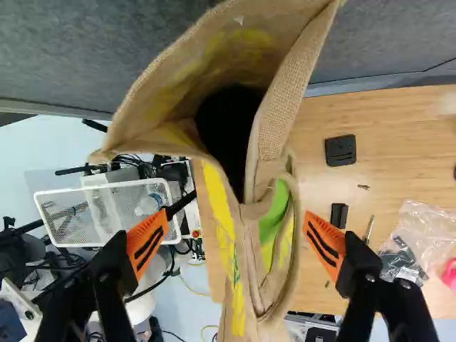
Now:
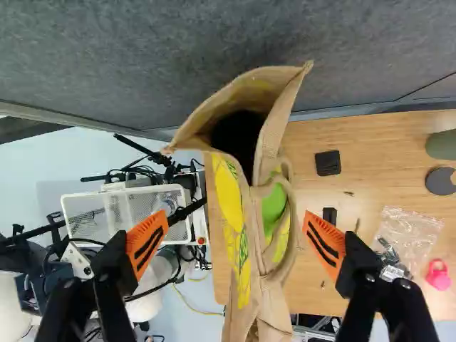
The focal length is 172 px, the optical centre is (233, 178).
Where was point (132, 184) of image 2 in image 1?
[115, 176]
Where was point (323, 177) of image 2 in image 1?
[334, 168]
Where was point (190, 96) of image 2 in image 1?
hidden
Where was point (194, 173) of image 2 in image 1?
[184, 161]
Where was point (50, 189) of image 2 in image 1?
[37, 178]
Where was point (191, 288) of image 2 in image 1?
[191, 273]
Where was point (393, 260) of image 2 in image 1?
[408, 261]
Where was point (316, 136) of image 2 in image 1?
[327, 117]
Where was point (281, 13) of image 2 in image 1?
out of view
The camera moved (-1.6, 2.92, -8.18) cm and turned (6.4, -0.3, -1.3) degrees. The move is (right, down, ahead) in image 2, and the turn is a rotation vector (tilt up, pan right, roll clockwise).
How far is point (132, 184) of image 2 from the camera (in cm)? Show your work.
In image 1: (115, 176)
Lens distortion: small
Corrected for the turn = (115, 176) rotated by (-6.4, 0.3, 1.3) degrees = (116, 193)
Disparity in x = 116 - 132 = -16 px
Pixels from centre = 116 - 233 = -117 px
Depth = (focal length · move right - pixels from centre · move ahead) / disparity = (172 · (-1.6) - (-117) · (-8.18)) / (-16) = (-275.2 - 957.06) / (-16) = -1232.26 / (-16) = 77.0 cm
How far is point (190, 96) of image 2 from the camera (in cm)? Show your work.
In image 1: hidden, so can't triangulate
Estimated depth ≈ 35.4 cm
